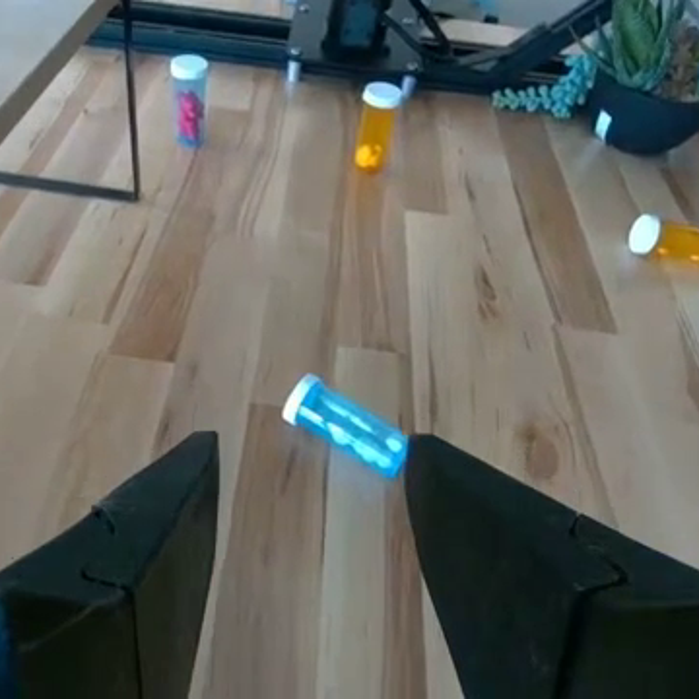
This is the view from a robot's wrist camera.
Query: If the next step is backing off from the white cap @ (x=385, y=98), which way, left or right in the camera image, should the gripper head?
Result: left
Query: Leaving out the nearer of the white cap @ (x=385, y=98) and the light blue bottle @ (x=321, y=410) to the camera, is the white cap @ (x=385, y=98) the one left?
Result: yes
